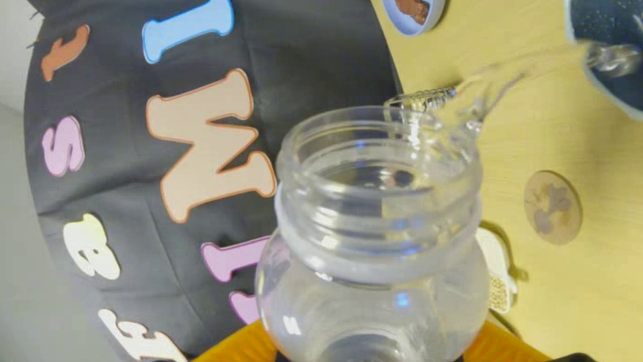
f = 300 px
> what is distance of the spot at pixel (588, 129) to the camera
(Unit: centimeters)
16.3 centimeters
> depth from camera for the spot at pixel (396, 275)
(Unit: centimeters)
7.1 centimeters
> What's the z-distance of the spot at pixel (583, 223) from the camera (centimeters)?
18.8 centimeters
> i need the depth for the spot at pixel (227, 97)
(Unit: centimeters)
67.7 centimeters
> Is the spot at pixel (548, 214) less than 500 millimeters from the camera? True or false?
true
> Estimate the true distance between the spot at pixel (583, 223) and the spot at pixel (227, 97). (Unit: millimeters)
724 millimeters
